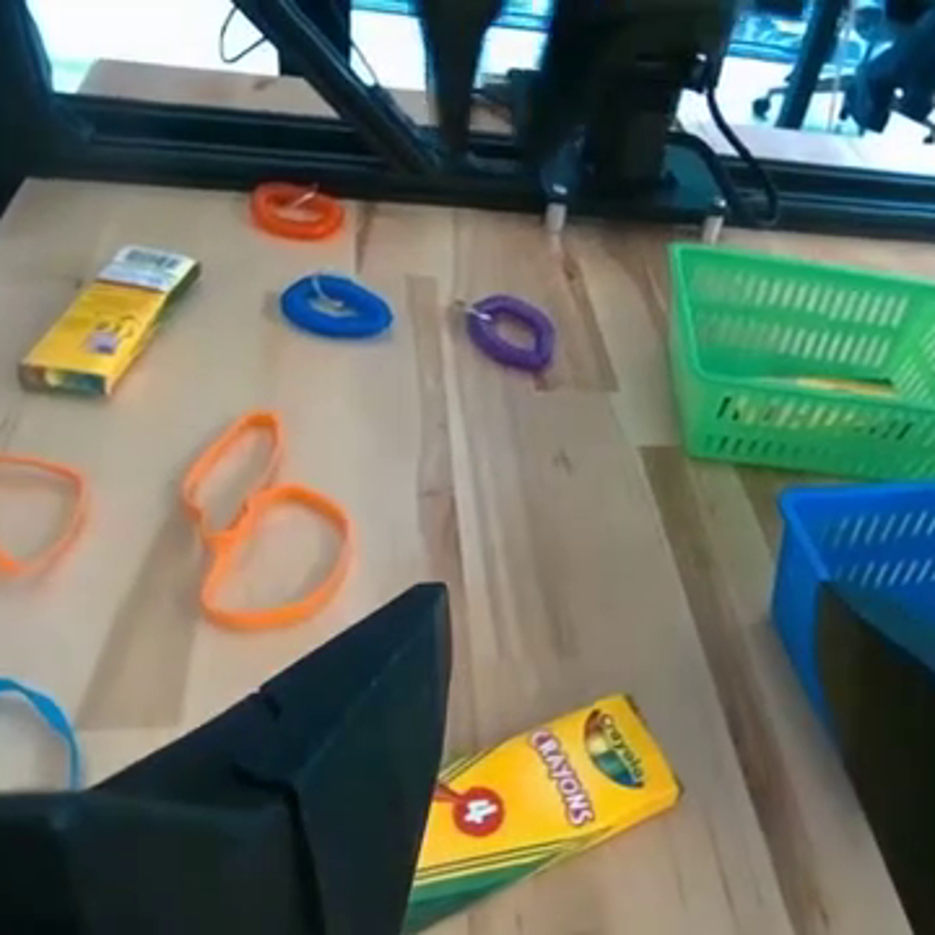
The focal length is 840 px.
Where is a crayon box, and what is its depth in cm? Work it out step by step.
Pixel: (533, 783)
Edges: (489, 749), (546, 866)
Apparent size = √((546 − 489)² + (866 − 749)²) = 130 px
Real size ≈ 3.8 cm
Distance from the camera = focal length × real size / apparent size = 840 × 3.8 / 130 = 24.6 cm
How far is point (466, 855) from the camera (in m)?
0.239
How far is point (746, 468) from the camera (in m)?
0.401
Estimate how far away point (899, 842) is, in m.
0.085
